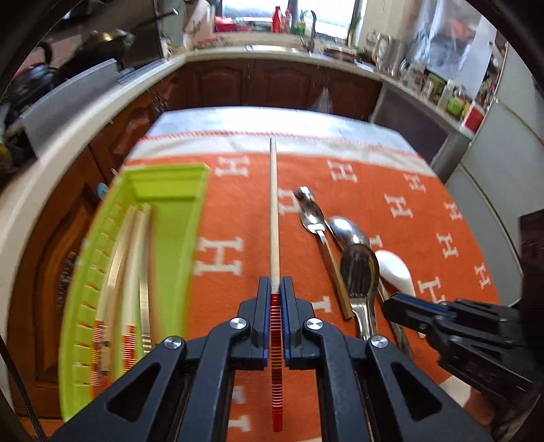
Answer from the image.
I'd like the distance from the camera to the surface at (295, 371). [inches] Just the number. 6.0
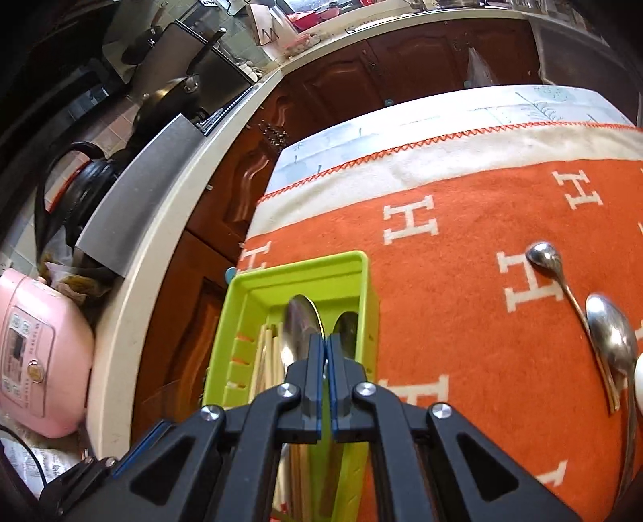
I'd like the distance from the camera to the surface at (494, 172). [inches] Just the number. 6.6
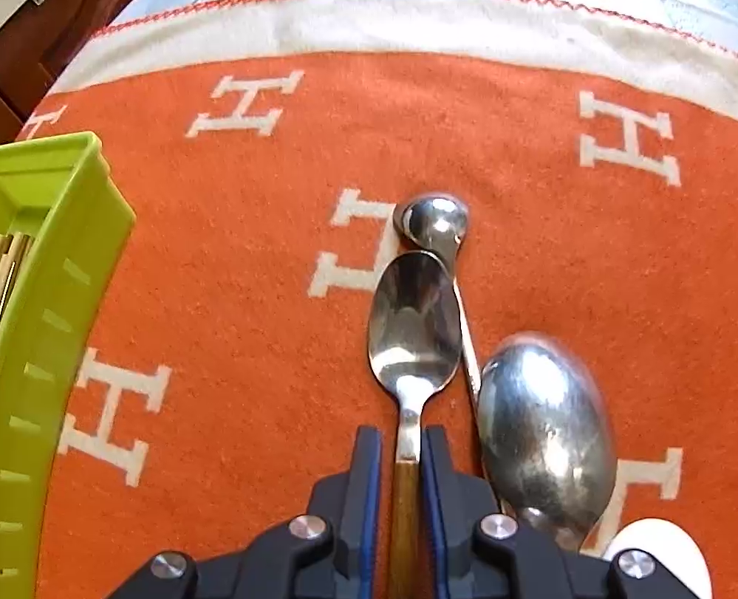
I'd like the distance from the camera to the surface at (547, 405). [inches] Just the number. 4.7
